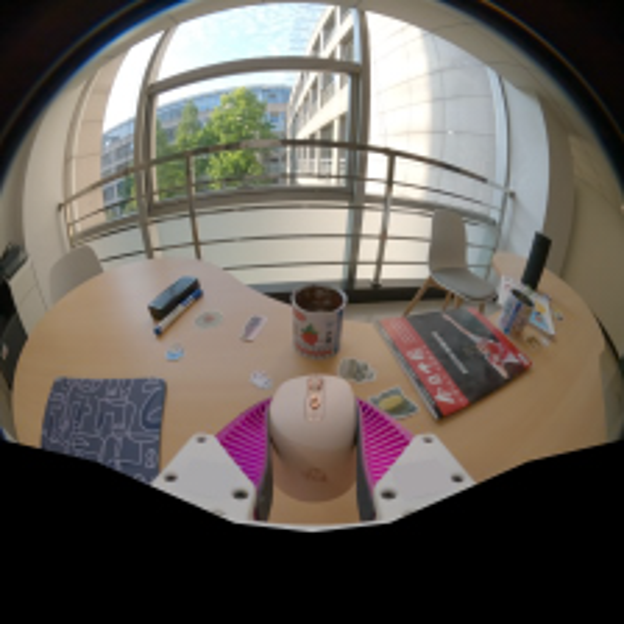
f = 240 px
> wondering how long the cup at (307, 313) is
98 millimeters
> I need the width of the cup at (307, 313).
67 millimeters
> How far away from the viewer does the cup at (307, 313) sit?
311 millimeters
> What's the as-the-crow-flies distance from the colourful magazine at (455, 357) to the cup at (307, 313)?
254 millimeters
